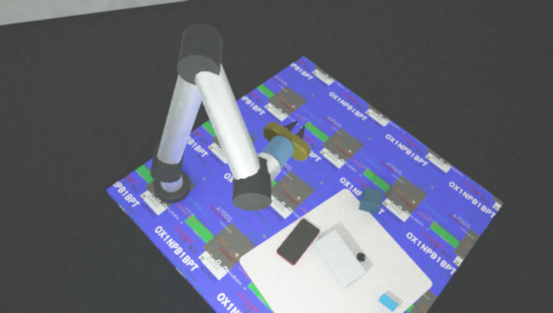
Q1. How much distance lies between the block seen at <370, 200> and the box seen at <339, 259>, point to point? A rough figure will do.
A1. 0.2 m.

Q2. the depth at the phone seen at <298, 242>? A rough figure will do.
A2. 1.3 m.

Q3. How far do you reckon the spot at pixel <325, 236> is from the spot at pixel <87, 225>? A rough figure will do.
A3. 1.4 m.

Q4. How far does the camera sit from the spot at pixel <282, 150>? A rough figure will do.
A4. 1.0 m.

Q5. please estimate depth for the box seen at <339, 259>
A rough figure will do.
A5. 1.2 m.

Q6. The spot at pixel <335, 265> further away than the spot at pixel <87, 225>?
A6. No.

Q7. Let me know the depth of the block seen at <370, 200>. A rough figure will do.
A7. 1.3 m.

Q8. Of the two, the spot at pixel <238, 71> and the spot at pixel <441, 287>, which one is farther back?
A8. The spot at pixel <238, 71>.

